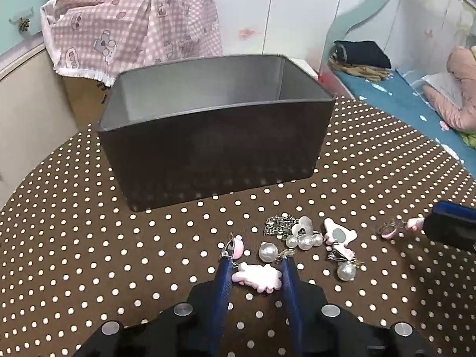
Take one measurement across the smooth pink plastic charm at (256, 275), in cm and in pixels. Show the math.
Actual span: about 1.4 cm
Opposite edges: (255, 290), (257, 265)
Span in pixels = sqrt((257 - 255)^2 + (290 - 265)^2) = 25 px
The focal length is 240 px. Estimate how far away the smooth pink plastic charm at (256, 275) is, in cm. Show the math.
Distance = focal length * actual span / span in pixels = 240 * 1.4 / 25 = 13.4 cm
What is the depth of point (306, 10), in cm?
109.2
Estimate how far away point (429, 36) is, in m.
1.091
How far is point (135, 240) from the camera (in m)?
0.142
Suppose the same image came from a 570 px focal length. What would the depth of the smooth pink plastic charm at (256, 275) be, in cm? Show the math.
Distance = focal length * actual span / span in pixels = 570 * 1.4 / 25 = 31.9 cm
